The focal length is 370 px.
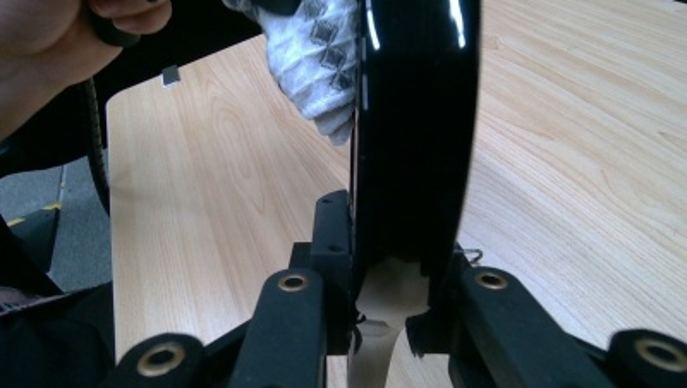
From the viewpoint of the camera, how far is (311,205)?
29.6 centimetres

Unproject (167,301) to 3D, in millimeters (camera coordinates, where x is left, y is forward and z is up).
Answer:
(124, 261, -76)

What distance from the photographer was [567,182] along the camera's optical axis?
26.6 centimetres

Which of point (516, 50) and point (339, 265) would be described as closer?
point (339, 265)

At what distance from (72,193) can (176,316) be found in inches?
56.90

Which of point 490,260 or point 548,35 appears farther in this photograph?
point 548,35

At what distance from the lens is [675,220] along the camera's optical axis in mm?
233

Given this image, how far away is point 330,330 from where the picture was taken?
78 mm

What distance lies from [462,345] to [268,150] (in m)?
0.30

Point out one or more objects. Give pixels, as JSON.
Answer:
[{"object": "shiny vertical band", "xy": [414, 117]}]

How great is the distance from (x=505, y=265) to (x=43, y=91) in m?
0.30

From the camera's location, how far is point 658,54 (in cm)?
34.1

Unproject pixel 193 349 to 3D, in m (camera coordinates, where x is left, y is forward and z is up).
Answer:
(0.024, 0.058, -0.024)

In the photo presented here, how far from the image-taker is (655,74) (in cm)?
32.4

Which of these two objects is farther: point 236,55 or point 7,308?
point 236,55

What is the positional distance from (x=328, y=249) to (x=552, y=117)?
30.1cm

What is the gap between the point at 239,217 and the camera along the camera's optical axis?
11.86 inches

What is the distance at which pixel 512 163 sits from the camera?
28.7 cm
